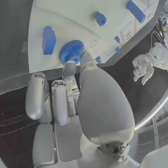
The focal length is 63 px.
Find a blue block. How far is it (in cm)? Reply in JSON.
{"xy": [48, 40], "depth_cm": 5.7}
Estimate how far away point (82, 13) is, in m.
0.065
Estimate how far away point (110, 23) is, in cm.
10.4
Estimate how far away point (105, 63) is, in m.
0.429
